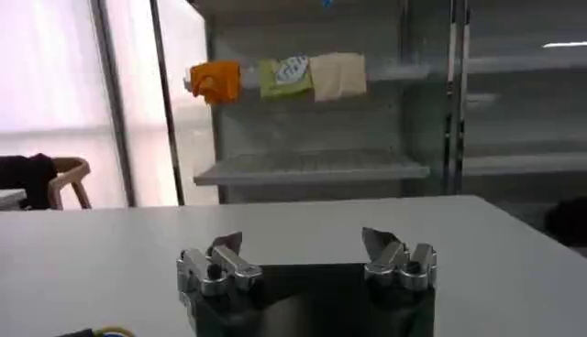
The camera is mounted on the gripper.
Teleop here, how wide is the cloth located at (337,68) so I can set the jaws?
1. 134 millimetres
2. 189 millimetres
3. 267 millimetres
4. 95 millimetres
2

